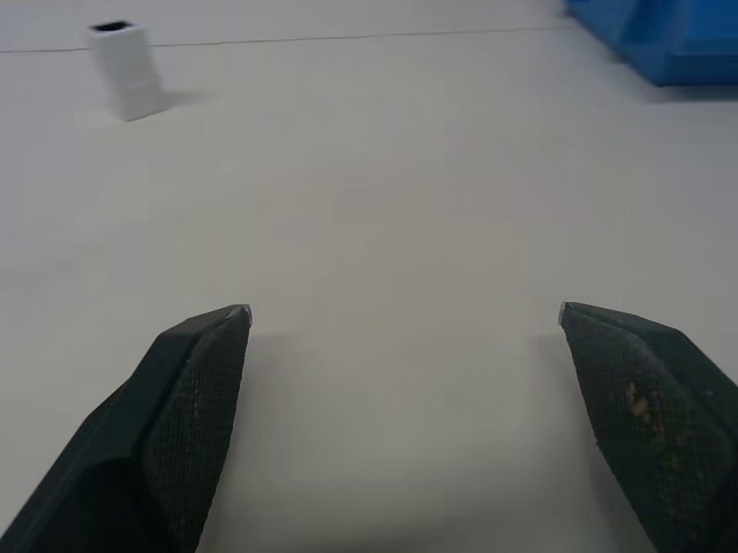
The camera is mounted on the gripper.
Q: Please compute the straight-line distance between the surface at (61, 474) and the surface at (668, 433).
A: 3.3in.
Q: Please compute the straight-line distance between the surface at (517, 425) and the surface at (346, 476).
A: 1.5in.
Q: Please compute the straight-line distance between the surface at (218, 349) and the surface at (418, 357).
A: 1.8in.
Q: Checking: how far is the surface at (418, 357) from my camera right now?
A: 4.2in.
Q: Checking: how far is the surface at (517, 425) from my camera right now?
A: 3.8in.
Q: I wonder if the surface at (346, 476) is further away from the camera than the surface at (61, 474). Return a boolean.
A: True
Q: Tell me the distance from the viewpoint to the surface at (218, 349).
A: 3.2in.
